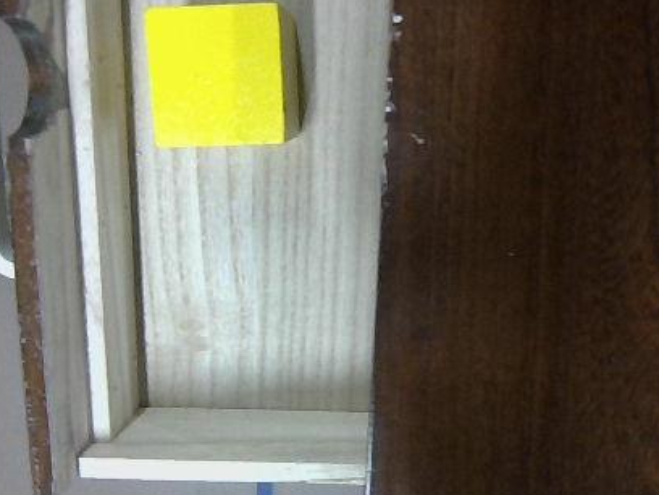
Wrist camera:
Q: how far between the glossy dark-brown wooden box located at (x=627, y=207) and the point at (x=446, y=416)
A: Approx. 9.4cm
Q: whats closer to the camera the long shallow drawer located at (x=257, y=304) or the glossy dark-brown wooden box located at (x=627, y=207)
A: The glossy dark-brown wooden box
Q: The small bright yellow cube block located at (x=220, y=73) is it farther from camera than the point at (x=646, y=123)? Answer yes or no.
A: Yes
